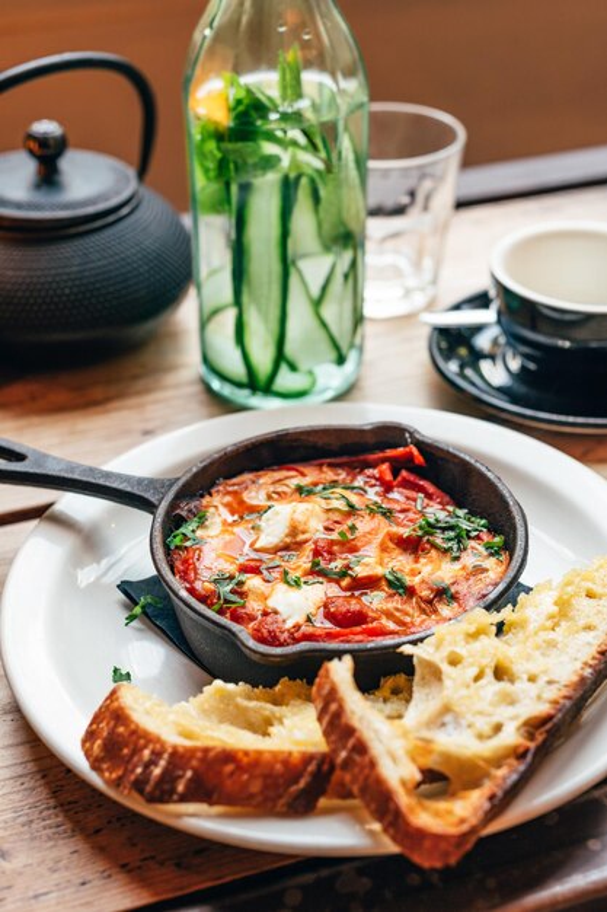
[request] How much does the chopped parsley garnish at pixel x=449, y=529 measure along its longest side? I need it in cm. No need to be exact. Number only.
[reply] 3
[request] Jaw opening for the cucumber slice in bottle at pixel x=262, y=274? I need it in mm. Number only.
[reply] 25
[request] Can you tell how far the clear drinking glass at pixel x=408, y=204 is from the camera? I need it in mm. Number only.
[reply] 978
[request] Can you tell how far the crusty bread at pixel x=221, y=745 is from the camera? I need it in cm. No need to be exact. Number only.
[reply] 62
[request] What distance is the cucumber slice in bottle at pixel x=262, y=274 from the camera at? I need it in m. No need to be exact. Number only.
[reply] 0.84
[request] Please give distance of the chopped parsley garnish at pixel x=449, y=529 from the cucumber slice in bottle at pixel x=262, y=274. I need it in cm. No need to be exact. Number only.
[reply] 18
